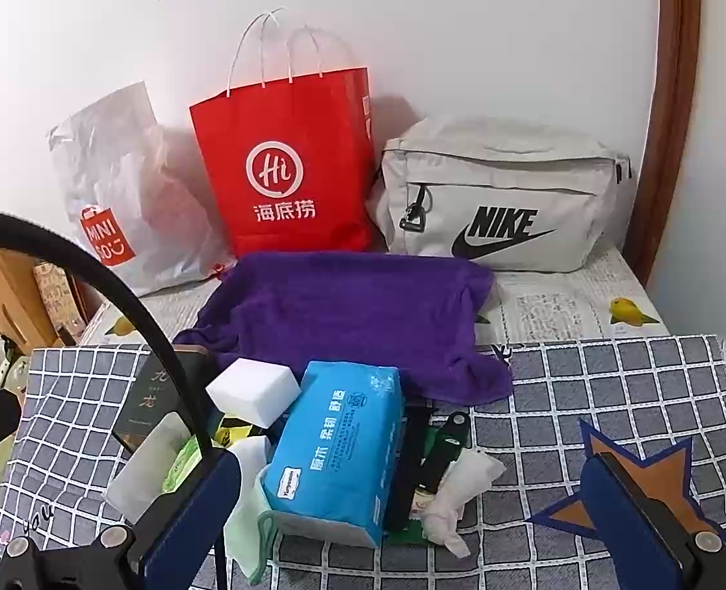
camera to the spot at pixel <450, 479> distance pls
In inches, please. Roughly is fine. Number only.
12

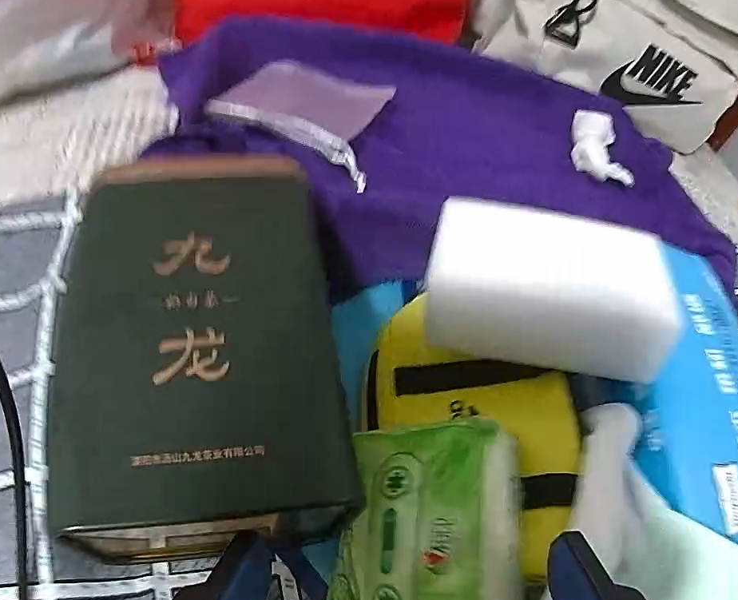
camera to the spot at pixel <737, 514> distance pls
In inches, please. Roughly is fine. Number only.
5

